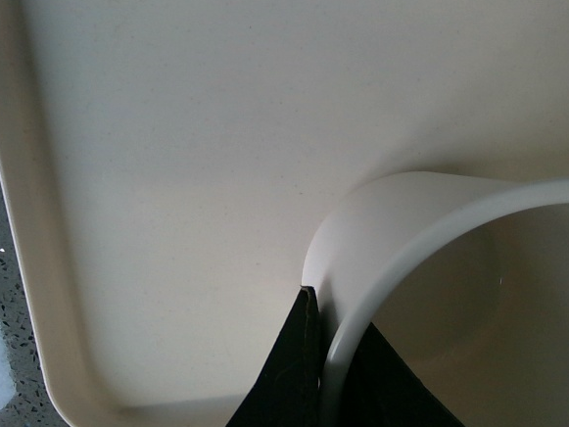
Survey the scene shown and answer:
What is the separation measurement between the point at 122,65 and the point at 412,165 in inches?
4.61

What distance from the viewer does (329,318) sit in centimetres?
8.1

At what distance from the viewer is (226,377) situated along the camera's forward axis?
165 millimetres

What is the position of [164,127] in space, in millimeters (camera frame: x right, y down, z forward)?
(-46, -33, 149)

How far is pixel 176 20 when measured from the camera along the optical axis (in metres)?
0.144

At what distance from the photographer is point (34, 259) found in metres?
0.143

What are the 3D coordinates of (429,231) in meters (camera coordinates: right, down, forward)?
(0.024, 0.003, 0.065)

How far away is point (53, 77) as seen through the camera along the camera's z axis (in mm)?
144

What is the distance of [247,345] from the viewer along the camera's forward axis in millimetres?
163

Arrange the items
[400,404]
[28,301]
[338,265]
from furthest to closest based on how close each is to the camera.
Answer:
[28,301] > [338,265] > [400,404]

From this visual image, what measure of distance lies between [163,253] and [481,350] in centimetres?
13.1

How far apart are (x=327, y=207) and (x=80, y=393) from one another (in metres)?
0.124

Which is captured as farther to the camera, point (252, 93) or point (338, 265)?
point (252, 93)

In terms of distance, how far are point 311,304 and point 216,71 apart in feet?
0.327

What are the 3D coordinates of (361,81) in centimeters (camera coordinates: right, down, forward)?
(3.0, -5.0, 15.0)

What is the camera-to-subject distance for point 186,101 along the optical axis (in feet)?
0.485

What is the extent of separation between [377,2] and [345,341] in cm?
12.9

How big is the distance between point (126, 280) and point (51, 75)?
8.2 centimetres

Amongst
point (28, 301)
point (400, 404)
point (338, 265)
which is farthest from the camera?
point (28, 301)

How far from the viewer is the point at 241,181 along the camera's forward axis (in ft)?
0.502

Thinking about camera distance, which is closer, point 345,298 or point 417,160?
point 345,298

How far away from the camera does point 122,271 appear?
156 mm

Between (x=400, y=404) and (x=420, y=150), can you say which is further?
(x=420, y=150)
